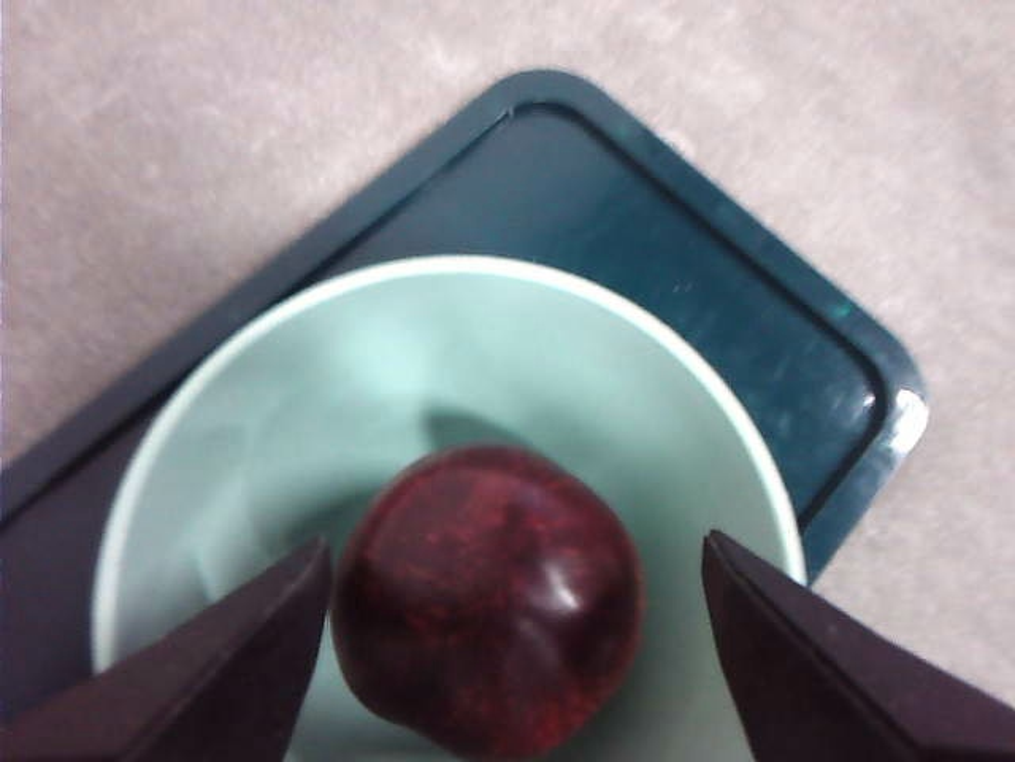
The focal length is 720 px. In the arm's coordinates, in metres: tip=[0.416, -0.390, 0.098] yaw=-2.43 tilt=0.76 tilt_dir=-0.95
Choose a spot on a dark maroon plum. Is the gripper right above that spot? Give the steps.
Dark maroon plum: pixel (487, 607)
Spot straight below the gripper: (524, 556)
Offset right in the picture ≈ -0.007 m
Offset up in the picture ≈ -0.008 m
Picture right, in the arm's axes = (cos(yaw), sin(yaw)) = (cos(-2.43), sin(-2.43)) = (-0.757, -0.653)
Picture up, in the arm's axes = (-sin(yaw), cos(yaw)) = (0.653, -0.757)
Move = offset right · picture right + offset up · picture up = -0.007 · (-0.757, -0.653) + (-0.008) · (0.653, -0.757) = (0.000, 0.011) m
Goal = tip + move = (0.416, -0.390) + (0.000, 0.011) = (0.416, -0.379) m
Distance to move = √(0.000² + 0.011²) = 0.011 m
Lined up (within 0.02 m)? 0.011 < 0.02, so yes
